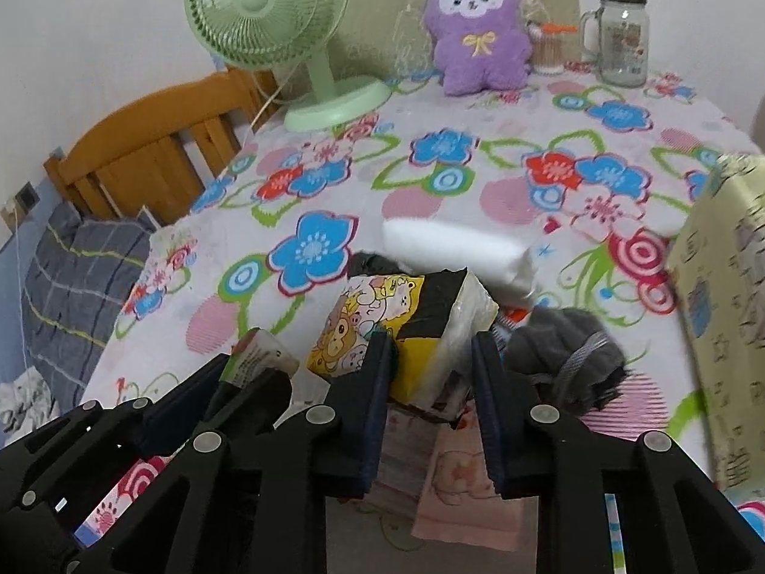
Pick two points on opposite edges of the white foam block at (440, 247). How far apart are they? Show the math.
Physical span ≈ 7.6 cm
Edge pixels: (382, 226), (534, 282)
Span in the image = √((534 - 382)² + (282 - 226)²) = 162 px
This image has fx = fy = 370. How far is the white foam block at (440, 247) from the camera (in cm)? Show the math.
Distance = focal length · physical span / span in the image = 370 · 7.6 / 162 = 17.4 cm
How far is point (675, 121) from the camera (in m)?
0.364
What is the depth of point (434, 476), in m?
0.132
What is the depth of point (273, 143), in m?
0.493
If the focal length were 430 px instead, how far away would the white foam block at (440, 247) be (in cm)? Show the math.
Distance = focal length · physical span / span in the image = 430 · 7.6 / 162 = 20.2 cm
